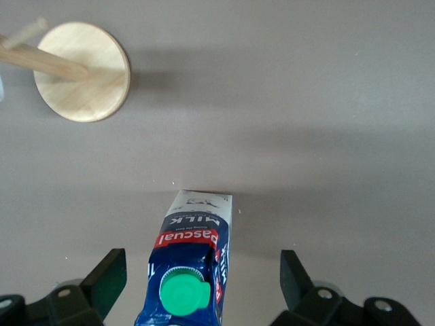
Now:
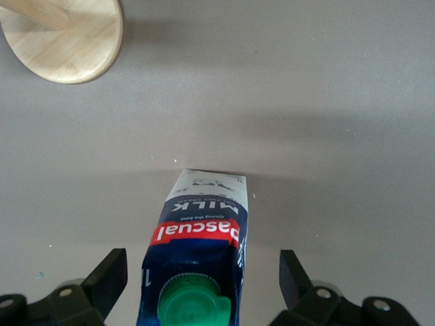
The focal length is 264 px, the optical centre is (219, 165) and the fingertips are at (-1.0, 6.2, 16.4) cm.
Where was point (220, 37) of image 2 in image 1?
[208, 83]
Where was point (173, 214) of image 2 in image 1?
[171, 226]
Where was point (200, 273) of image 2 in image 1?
[189, 267]
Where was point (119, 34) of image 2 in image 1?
[128, 83]
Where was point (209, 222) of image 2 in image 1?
[195, 231]
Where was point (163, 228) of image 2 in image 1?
[163, 236]
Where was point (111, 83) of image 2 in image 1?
[120, 121]
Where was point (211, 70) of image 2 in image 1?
[201, 110]
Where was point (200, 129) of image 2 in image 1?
[193, 157]
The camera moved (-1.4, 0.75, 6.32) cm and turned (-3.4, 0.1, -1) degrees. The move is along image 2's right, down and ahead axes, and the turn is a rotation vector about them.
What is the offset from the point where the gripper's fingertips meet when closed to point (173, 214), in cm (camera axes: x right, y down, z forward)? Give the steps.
Same point in image 1: (171, 226)
Lens distortion: small
Corrected for the turn = (171, 226) rotated by (3.4, -0.1, 1) degrees = (170, 209)
Shift in y = 209 − 214 = -5 px, too small to triangulate
Estimated depth ≈ 17.4 cm
Right of the camera = (x − centre x) × depth ÷ focal length = (173 − 219) × 17.4 ÷ 264 = -3.0 cm
Down from the camera = (y − centre y) × depth ÷ focal length = (214 − 165) × 17.4 ÷ 264 = 3.2 cm
From the fingertips = (right, down, depth) − fingertips = (-3.0, 3.2, 17.4) − (-1.0, 6.2, 16.4) = (-2.0, -3.0, 1.0) cm
Between the fingers? no
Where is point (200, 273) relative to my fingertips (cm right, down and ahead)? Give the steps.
Same point in image 1: (189, 267)
Lens distortion: small
Corrected for the turn = (189, 267) rotated by (3.4, -0.1, 1) degrees = (188, 249)
Shift in y = 249 − 273 = -24 px
Pixels from centre = 249 − 165 = 84 px
Depth = (focal length × move down − pixels from centre × move ahead) ÷ shift = (264 × 0.75 − 84 × 6.32) ÷ (-24) = (198 − 530.88) ÷ (-24) = -332.88 ÷ (-24) = 13.9 cm
Right of the camera = (x − centre x) × depth ÷ focal length = (200 − 219) × 13.9 ÷ 264 = -1.0 cm
Down from the camera = (y − centre y) × depth ÷ focal length = (273 − 165) × 13.9 ÷ 264 = 5.7 cm
From the fingertips = (right, down, depth) − fingertips = (-1.0, 5.7, 13.9) − (-1.0, 6.2, 16.4) = (0.0, -0.5, -2.5) cm
Between the fingers? yes
